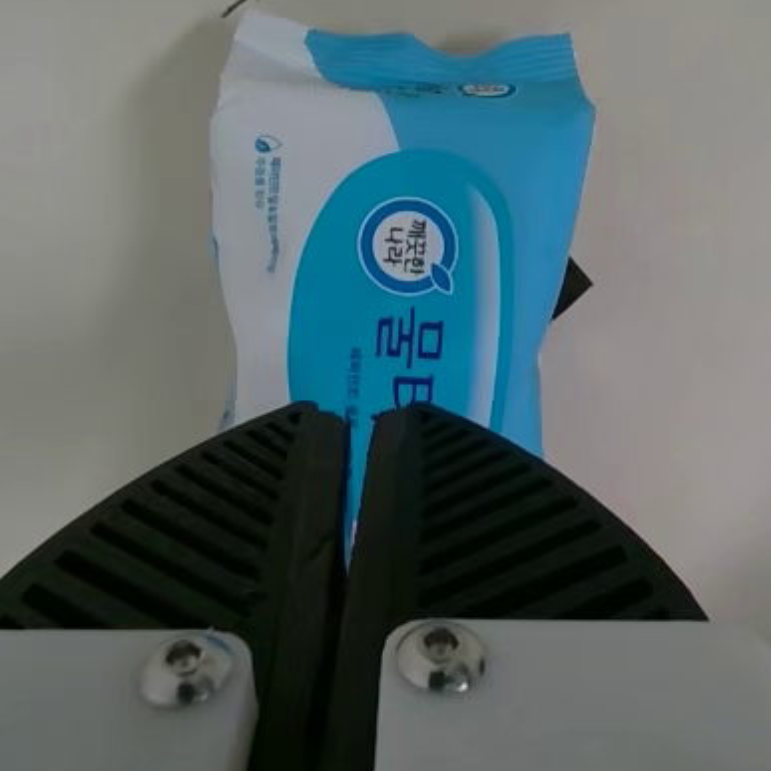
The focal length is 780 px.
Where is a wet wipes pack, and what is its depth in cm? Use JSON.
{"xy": [399, 178], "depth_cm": 15.4}
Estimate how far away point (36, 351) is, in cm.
20.1
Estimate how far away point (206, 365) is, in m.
0.206
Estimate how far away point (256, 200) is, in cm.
15.5
